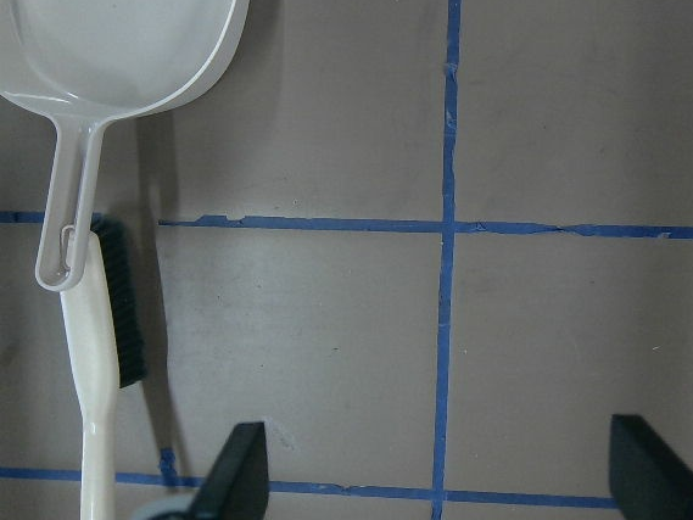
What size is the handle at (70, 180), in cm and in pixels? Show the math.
True span ≈ 12.6 cm
Endpoints: (54, 290), (80, 121)
Apparent span = √((80 - 54)² + (290 - 121)²) = 171 px
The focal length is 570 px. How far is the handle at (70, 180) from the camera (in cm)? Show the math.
Depth = focal length × true span / apparent span = 570 × 12.6 / 171 = 42.0 cm
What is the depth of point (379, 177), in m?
0.47
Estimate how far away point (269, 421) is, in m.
0.51
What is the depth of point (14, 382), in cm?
51.5
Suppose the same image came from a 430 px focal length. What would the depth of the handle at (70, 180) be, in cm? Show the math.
Depth = focal length × true span / apparent span = 430 × 12.6 / 171 = 31.7 cm
